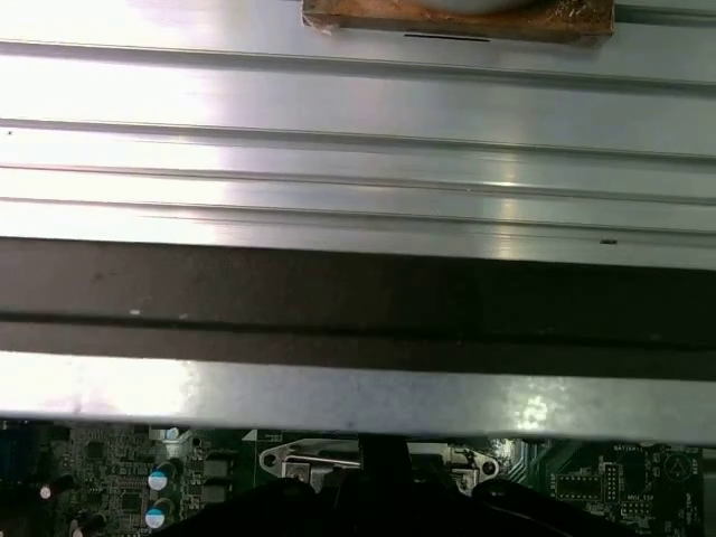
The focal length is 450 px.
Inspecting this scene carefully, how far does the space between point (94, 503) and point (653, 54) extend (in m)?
0.346

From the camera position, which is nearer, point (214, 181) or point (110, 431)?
point (110, 431)

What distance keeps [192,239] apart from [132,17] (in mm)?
118

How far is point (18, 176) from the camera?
0.717 ft

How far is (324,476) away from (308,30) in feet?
0.698

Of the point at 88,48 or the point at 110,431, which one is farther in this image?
the point at 88,48

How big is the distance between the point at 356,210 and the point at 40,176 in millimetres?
159

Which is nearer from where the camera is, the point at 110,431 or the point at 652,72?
the point at 110,431

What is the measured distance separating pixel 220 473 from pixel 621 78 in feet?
0.900

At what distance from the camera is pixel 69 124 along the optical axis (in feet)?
0.726

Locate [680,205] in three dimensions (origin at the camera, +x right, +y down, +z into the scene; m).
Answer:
(0.174, -0.036, 0.234)

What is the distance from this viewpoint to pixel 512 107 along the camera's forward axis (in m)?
0.228

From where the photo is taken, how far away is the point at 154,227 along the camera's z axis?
225 mm

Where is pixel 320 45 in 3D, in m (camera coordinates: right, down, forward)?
(-0.018, -0.116, 0.226)

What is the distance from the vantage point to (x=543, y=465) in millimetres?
192

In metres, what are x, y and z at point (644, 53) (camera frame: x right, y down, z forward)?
(0.153, -0.116, 0.232)

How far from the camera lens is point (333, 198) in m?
0.228

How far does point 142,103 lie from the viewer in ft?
0.729

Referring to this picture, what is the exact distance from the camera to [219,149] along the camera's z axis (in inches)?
8.89

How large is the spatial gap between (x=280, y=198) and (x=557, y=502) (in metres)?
0.177

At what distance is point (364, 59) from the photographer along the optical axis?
0.226m
